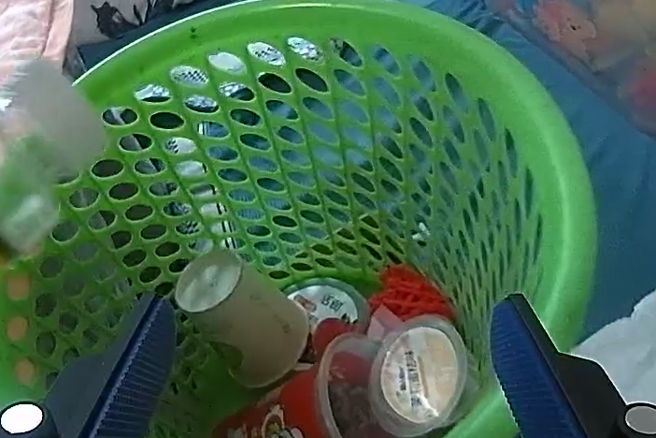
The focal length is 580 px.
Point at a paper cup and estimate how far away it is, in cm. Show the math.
Position in the image: (245, 310)
Endpoints: (211, 341), (277, 286)
Apparent size = √((277 - 211)² + (341 - 286)²) = 86 px
Real size ≈ 5.8 cm
Depth = focal length · real size / apparent size = 580 · 5.8 / 86 = 39.1 cm
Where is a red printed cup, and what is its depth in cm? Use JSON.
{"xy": [301, 431], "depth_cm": 27.8}
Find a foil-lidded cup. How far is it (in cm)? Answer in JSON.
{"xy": [418, 375], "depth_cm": 30.3}
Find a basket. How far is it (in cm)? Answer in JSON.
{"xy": [563, 151], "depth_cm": 20.7}
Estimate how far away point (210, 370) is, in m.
0.397
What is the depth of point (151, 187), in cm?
34.0
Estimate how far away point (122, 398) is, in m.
0.084
